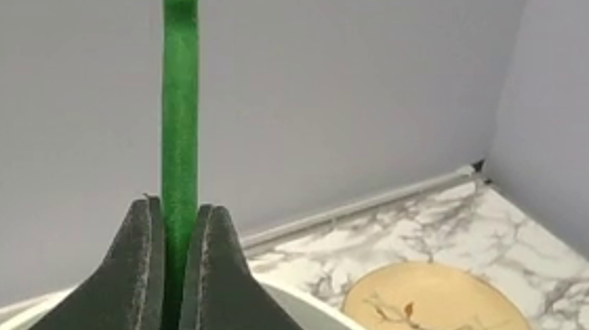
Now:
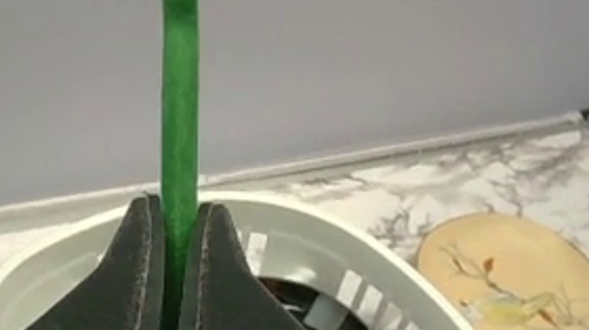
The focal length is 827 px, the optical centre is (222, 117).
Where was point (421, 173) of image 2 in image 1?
[337, 238]
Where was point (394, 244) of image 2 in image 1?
[323, 301]
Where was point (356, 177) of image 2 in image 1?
[279, 250]
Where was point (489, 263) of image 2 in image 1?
[409, 307]
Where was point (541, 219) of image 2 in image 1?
[450, 262]
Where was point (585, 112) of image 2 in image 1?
[477, 165]
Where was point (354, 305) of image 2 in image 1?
out of view
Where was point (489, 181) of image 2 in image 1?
[399, 237]
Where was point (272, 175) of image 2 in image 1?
hidden
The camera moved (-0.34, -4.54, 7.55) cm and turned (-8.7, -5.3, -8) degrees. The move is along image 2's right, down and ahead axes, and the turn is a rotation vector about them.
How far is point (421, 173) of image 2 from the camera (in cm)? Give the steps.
Same point in image 1: (337, 238)
Lens distortion: small
Without the rotation = (337, 238) rotated by (8.7, 5.3, 8) degrees = (405, 133)
Parallax in y = 133 - 173 = -40 px
Pixels from centre = 133 - 117 = 16 px
Depth = (focal length × move down - pixels from centre × move ahead) / parallax = (827 × (-4.54) - 16 × 7.55) / (-40) = (-3754.58 - 120.8) / (-40) = -3875.38 / (-40) = 96.9 cm
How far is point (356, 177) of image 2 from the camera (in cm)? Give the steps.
Same point in image 1: (279, 250)
Lens distortion: small
Without the rotation = (279, 250) rotated by (8.7, 5.3, 8) degrees = (345, 136)
Parallax in y = 136 - 177 = -41 px
Pixels from centre = 136 - 117 = 19 px
Depth = (focal length × move down - pixels from centre × move ahead) / parallax = (827 × (-4.54) - 19 × 7.55) / (-41) = (-3754.58 - 143.45) / (-41) = -3898.03 / (-41) = 95.1 cm
